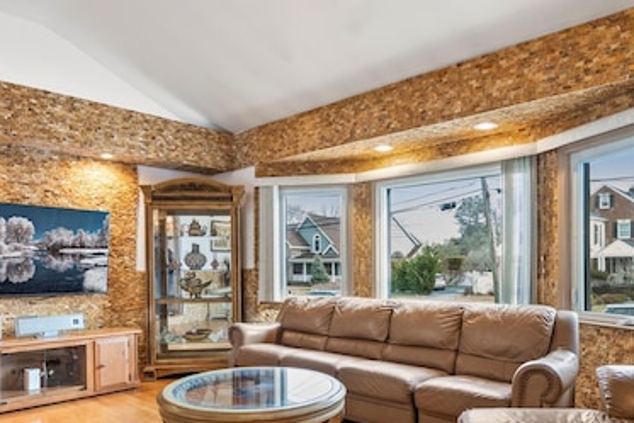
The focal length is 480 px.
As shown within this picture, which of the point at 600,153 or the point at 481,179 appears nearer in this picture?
the point at 600,153

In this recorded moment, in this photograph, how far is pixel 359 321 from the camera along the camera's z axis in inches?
155

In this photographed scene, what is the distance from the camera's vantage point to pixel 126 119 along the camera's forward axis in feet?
16.1

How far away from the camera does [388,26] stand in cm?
348

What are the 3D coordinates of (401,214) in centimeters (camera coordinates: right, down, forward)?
(86, 6, 480)

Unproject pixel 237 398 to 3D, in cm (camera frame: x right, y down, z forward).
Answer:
(-44, 104, 252)

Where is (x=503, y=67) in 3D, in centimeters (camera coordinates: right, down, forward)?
(128, -97, 337)

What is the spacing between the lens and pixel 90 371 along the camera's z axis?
13.9 ft

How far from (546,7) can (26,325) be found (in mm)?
4599

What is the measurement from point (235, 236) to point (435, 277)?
2240mm

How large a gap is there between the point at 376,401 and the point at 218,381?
3.61 ft

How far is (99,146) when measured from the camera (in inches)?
184

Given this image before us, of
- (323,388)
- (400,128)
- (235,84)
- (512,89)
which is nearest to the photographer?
(323,388)

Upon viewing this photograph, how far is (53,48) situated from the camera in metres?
4.61

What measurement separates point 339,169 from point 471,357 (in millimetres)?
2535

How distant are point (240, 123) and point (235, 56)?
115 cm

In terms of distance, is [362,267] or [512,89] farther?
[362,267]

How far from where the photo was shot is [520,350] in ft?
9.83

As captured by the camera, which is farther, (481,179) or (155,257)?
(155,257)

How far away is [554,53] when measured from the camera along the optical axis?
3131mm

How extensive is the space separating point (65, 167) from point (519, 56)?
416 cm

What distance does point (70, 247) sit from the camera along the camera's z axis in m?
4.67

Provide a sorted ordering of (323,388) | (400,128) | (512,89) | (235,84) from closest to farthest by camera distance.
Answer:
(323,388) < (512,89) < (400,128) < (235,84)
